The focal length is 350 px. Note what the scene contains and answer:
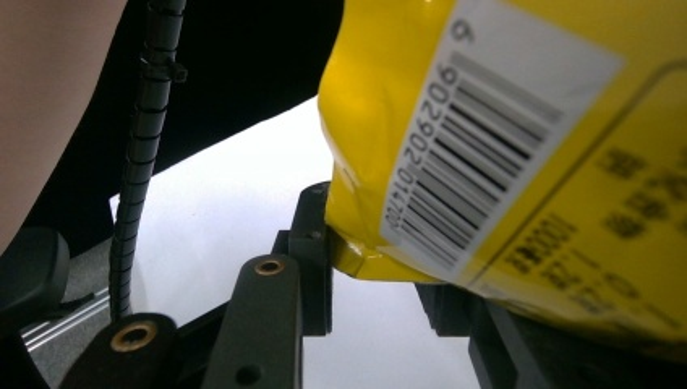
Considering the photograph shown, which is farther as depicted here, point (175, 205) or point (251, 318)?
point (175, 205)

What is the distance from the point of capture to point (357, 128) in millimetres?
65

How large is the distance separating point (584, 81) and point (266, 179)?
0.313 metres

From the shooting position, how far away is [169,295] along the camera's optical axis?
0.868 ft

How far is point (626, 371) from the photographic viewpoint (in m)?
0.052

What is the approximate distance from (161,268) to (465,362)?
0.236 metres

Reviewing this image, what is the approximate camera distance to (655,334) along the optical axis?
0.048 m

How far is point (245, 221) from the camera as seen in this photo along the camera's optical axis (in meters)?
0.303

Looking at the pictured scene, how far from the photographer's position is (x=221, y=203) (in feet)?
1.063

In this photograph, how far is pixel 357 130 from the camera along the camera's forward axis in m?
0.065

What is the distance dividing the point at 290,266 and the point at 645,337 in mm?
60

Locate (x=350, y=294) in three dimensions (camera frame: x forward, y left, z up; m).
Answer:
(0.234, -0.006, -0.066)

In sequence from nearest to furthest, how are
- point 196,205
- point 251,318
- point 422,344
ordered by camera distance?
point 251,318 < point 422,344 < point 196,205

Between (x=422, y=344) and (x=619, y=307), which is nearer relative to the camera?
(x=619, y=307)

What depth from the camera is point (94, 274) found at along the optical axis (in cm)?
118.8

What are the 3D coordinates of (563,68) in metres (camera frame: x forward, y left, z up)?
(0.039, -0.025, 0.014)

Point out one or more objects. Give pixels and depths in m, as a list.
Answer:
- barcode (462, 153): 0.051 m

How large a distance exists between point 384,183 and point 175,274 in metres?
0.262
